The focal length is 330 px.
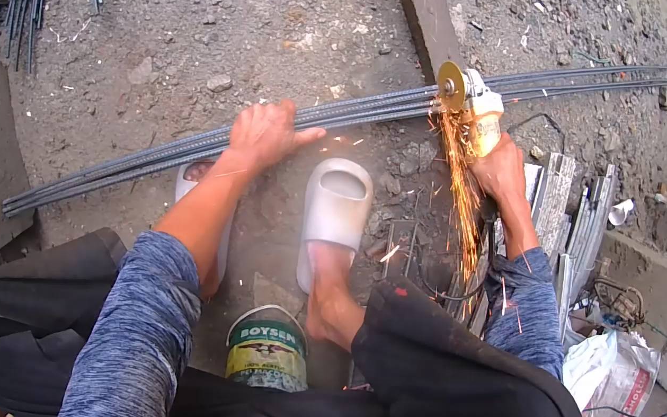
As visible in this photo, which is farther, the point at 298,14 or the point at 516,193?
the point at 298,14

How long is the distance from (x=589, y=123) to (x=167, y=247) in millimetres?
1002

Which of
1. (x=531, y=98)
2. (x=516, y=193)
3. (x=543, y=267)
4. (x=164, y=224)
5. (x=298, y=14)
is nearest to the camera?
(x=164, y=224)

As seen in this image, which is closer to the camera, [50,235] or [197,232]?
[197,232]

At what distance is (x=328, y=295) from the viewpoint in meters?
0.522

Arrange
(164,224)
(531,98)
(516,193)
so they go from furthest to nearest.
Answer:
1. (531,98)
2. (516,193)
3. (164,224)

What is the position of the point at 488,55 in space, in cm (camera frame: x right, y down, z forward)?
(33.6, -32.2, 58.8)

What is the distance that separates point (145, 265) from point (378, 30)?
525mm

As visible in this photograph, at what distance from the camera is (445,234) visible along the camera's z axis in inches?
27.41

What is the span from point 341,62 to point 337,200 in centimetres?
24.4

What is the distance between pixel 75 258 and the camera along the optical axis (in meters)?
0.286

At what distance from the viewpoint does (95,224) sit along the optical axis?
1.831ft

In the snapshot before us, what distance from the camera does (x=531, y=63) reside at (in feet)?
1.991

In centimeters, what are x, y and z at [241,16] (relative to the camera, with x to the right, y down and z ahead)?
(-16.6, -33.9, 49.2)

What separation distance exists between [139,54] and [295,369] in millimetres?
655

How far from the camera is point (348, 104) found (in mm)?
534

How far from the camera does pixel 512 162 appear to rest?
1.489 feet

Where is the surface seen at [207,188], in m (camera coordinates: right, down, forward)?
(-0.148, -0.021, 0.365)

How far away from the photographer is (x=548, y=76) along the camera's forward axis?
62.4 centimetres

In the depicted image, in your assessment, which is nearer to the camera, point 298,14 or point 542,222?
point 298,14

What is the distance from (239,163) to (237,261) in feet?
0.905

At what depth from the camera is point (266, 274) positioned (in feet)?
2.110

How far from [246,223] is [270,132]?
0.725ft
